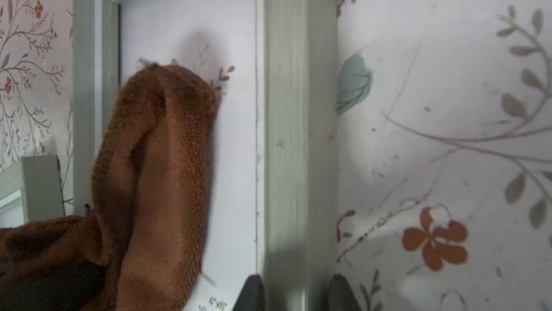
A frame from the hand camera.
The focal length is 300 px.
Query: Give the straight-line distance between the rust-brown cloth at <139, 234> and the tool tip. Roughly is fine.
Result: My estimate: 3 inches.
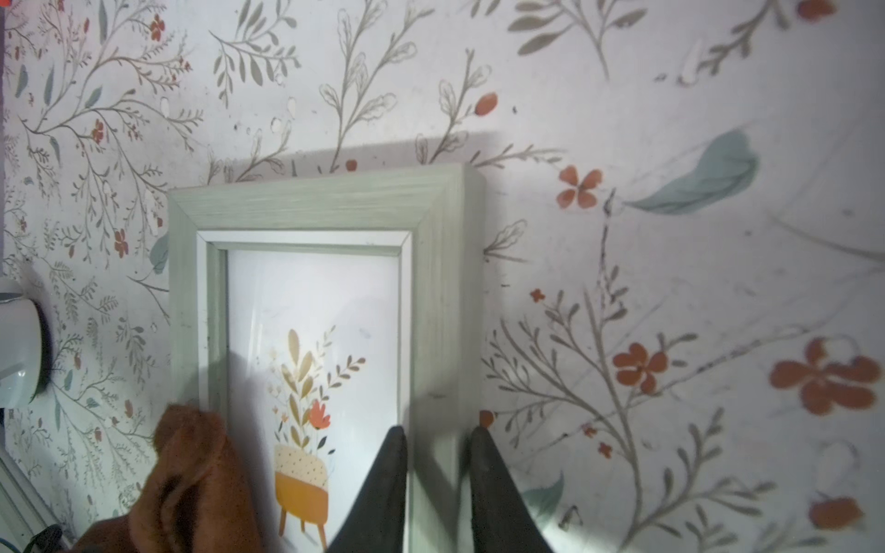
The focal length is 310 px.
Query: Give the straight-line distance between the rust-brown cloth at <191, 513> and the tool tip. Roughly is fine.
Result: My estimate: 5 inches.
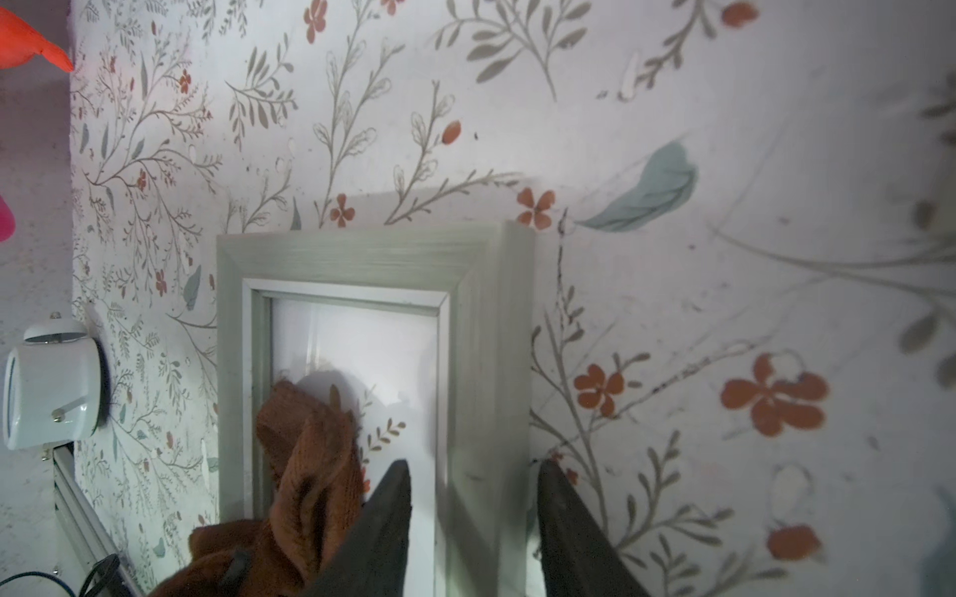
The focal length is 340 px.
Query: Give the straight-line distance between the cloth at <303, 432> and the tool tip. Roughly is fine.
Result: My estimate: 3 inches.
